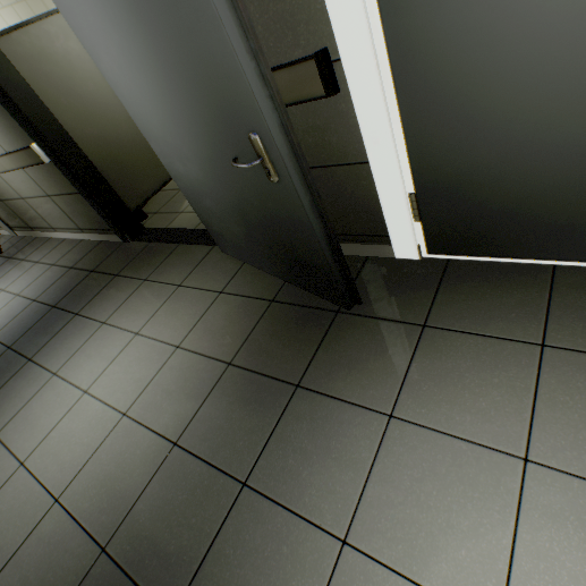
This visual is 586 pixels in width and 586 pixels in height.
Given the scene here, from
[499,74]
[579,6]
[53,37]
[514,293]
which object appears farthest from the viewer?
[53,37]

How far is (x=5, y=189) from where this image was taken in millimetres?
4833

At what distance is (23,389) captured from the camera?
284 cm

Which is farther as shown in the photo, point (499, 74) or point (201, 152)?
point (201, 152)

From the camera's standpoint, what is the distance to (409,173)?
1.77 meters

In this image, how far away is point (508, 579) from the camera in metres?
1.08

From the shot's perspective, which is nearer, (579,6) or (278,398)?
(579,6)

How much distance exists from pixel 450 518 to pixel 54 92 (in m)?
4.39

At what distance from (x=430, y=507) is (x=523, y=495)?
0.30 m

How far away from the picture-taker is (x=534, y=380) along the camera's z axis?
1430mm

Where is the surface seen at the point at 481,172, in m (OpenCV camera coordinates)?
(0.84, -0.54, 1.58)

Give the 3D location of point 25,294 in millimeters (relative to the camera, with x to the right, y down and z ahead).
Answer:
(-3012, 7, 4181)

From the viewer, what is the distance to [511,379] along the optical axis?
4.81 feet

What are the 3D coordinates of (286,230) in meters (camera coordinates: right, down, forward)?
(-0.03, -0.33, 1.88)

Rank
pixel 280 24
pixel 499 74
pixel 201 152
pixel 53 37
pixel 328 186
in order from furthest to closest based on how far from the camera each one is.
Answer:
1. pixel 53 37
2. pixel 328 186
3. pixel 201 152
4. pixel 280 24
5. pixel 499 74

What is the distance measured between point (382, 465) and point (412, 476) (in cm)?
12

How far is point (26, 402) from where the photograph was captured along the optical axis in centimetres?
269

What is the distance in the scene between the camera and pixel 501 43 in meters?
1.22

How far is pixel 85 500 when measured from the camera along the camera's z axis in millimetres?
1895

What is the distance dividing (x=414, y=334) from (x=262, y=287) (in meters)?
1.14

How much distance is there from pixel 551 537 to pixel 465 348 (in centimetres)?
73

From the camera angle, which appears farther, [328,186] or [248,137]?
[328,186]

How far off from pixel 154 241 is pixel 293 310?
2.19 metres
